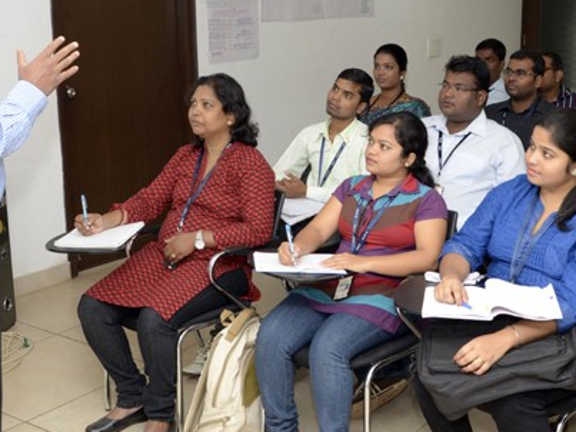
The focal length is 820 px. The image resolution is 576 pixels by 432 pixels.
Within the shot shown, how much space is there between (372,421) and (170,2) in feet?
9.86

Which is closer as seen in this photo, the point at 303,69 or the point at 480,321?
the point at 480,321

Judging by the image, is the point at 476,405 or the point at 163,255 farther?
the point at 163,255

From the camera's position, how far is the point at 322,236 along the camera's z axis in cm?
286

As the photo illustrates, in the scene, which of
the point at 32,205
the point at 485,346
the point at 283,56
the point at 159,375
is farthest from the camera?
the point at 283,56

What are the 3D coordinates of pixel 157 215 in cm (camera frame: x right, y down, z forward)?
(-50, 0, 327)

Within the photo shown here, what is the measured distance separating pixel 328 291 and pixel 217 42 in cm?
279

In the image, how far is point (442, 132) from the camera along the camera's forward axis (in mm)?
3497

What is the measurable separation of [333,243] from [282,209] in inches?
14.6

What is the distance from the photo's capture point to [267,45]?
5540 mm

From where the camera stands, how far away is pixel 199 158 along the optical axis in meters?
3.15

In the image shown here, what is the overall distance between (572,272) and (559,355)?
26 cm

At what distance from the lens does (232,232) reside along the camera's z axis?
9.74 feet

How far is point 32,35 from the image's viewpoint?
4.30 metres

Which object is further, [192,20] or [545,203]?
[192,20]

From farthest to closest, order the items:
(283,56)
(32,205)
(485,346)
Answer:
(283,56)
(32,205)
(485,346)

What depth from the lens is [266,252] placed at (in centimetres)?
286

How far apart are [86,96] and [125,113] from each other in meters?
0.29

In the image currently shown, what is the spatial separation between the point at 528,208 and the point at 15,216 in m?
2.89

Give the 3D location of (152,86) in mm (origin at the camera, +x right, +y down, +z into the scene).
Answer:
(-813, -782, 5030)

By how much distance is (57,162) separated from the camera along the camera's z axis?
4570 millimetres

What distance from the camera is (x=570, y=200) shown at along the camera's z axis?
236 cm

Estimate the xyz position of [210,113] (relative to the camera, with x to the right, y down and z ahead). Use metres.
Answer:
(-0.28, -0.37, 3.02)
